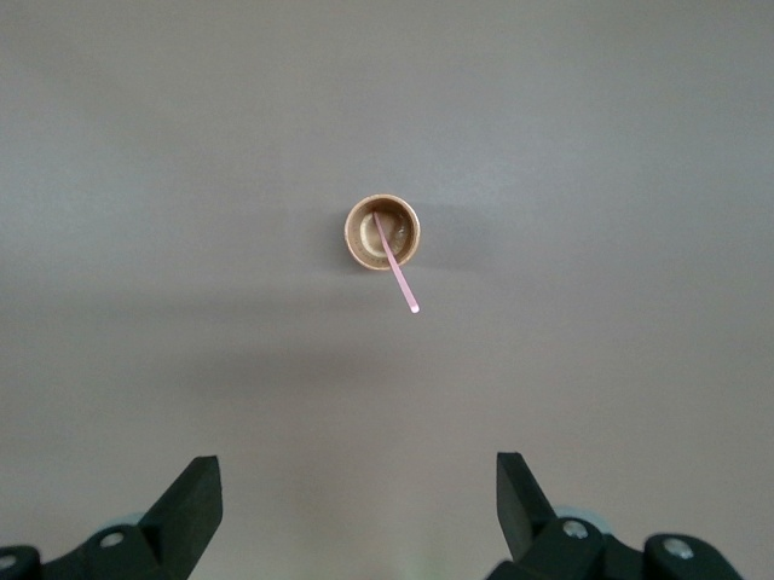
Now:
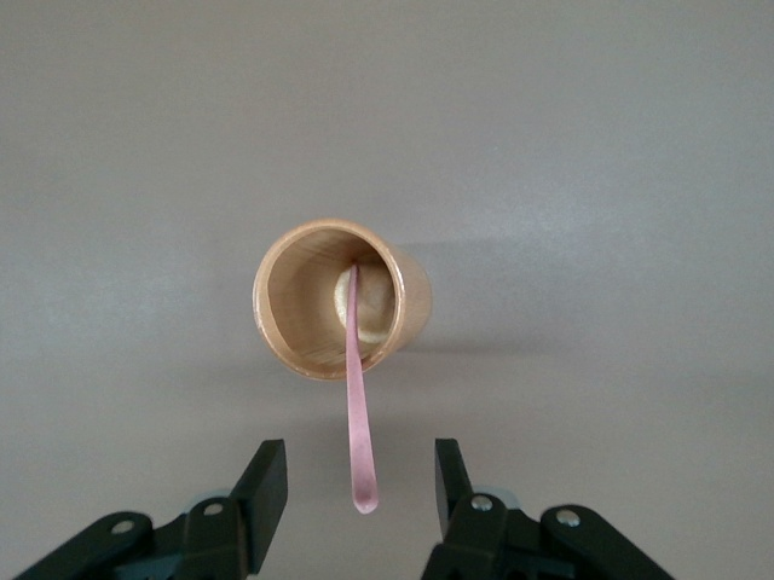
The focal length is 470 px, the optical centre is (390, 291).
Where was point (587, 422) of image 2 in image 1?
[494, 308]
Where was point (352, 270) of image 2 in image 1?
[373, 214]
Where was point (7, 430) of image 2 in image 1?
[132, 296]
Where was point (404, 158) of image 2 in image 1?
[413, 151]
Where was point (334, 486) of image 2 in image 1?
[353, 337]
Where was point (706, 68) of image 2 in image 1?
[579, 126]
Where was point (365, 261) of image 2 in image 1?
[380, 210]
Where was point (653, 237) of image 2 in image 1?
[540, 214]
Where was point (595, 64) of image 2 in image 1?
[524, 114]
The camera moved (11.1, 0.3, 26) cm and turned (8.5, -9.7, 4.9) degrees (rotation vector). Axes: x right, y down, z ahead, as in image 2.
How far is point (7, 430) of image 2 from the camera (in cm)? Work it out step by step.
In image 1: (132, 296)
Lens distortion: small
Without the rotation = (132, 296) rotated by (-8.5, 9.7, -4.9) degrees = (229, 381)
Disparity in x = 229 - 7 = 222 px
Pixels from centre = 229 - 390 = -161 px
Depth = (focal length * move right - pixels from centre * move ahead) / disparity = (470 * 11.1 - (-161) * 26) / 222 = (5217 - (-4186)) / 222 = 9403 / 222 = 42.4 cm
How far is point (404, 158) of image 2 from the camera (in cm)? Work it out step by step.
In image 1: (413, 151)
Lens distortion: small
Without the rotation = (413, 151) rotated by (-8.5, 9.7, -4.9) degrees = (483, 217)
Disparity in x = 483 - 404 = 79 px
Pixels from centre = 483 - 390 = 93 px
Depth = (focal length * move right - pixels from centre * move ahead) / disparity = (470 * 11.1 - 93 * 26) / 79 = (5217 - 2418) / 79 = 2799 / 79 = 35.4 cm
